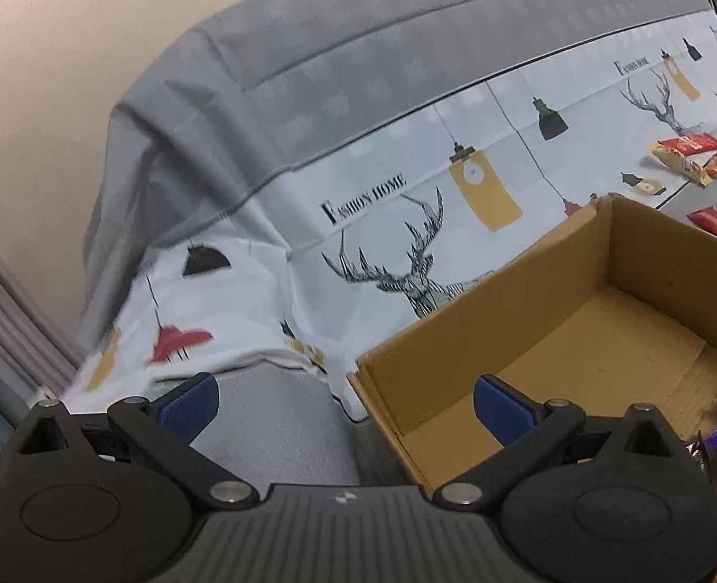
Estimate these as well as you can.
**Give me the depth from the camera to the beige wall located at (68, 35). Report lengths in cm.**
42.0

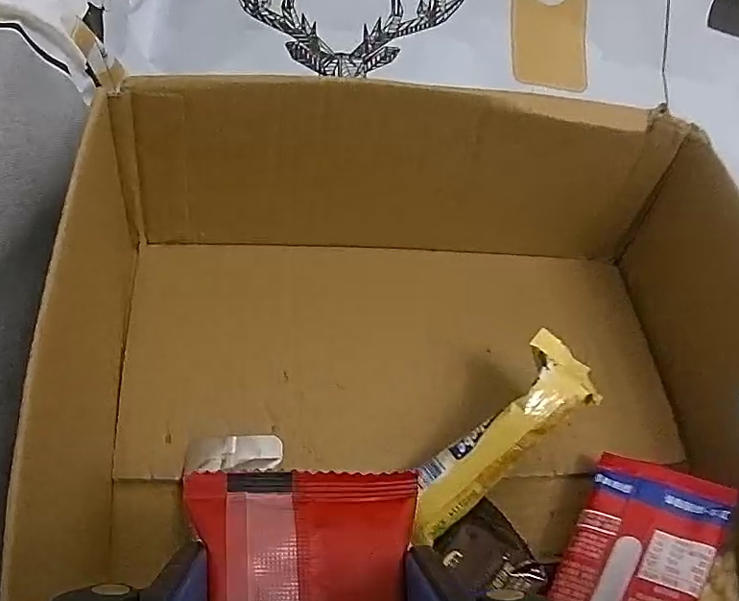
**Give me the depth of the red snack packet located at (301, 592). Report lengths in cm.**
13.8

